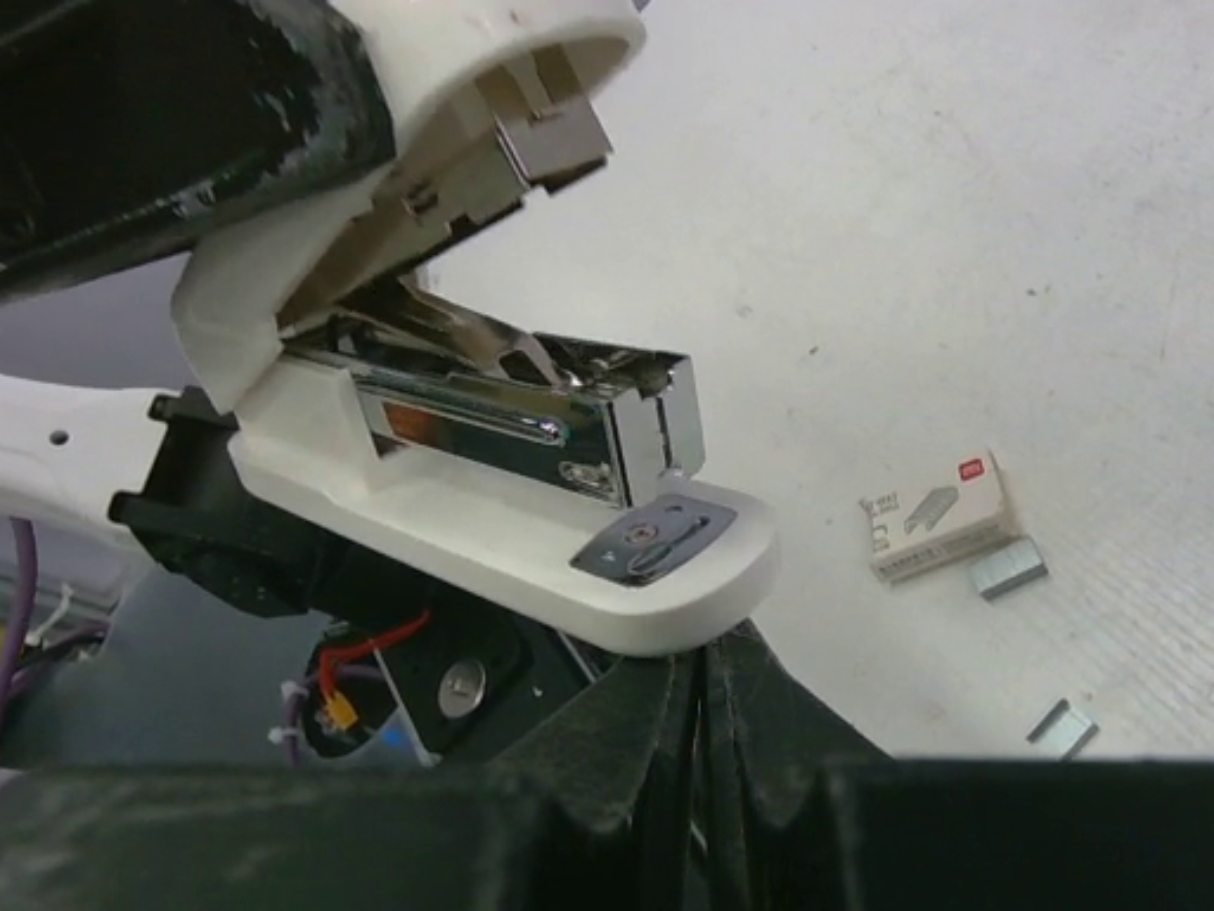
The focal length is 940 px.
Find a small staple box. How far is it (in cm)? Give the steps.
Location: (928, 524)
Endpoints: (871, 544), (1004, 494)
Apparent size = sqrt((1004 - 871)**2 + (544 - 494)**2) = 142 px
Physical size ~ 5.0 cm
Distance from the camera = focal length * physical size / apparent size = 940 * 5.0 / 142 = 33.1 cm
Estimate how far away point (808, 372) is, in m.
0.419
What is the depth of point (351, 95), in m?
0.086
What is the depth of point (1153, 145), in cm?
36.9
